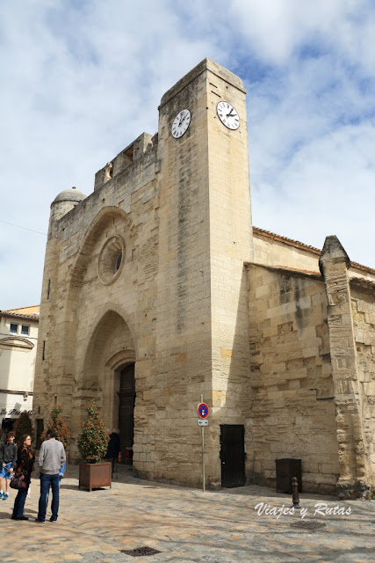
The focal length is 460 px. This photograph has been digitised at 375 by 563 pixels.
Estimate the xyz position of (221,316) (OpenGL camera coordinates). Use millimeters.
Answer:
(808, -819, -10766)

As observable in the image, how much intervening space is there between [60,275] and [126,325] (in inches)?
202

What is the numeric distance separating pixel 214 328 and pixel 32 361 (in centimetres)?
1941

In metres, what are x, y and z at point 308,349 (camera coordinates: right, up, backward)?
(2.59, -1.45, -9.73)

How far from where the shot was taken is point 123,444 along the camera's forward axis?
1487cm

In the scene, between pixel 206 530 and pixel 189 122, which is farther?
pixel 189 122

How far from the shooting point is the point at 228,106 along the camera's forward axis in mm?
13023

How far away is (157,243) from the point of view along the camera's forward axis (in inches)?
518

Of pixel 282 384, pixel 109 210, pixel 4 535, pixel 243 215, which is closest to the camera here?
pixel 4 535

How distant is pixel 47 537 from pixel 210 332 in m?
5.82

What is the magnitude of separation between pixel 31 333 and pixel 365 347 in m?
22.7

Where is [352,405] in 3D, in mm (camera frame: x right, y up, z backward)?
(2995, -2238, -8273)

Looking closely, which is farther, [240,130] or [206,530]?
[240,130]

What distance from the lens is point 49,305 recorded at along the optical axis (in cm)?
1891

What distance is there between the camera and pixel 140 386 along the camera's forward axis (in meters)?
12.5

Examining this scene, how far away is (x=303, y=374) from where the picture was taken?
9.76 meters

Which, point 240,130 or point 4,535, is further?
point 240,130

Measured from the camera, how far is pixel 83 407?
15.9m

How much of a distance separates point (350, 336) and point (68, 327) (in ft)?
38.0

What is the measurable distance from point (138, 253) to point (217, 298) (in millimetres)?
4074

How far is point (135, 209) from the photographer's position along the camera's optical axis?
578 inches

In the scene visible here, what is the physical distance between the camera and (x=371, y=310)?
9.55 meters

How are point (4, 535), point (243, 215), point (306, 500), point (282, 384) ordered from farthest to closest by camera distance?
point (243, 215)
point (282, 384)
point (306, 500)
point (4, 535)
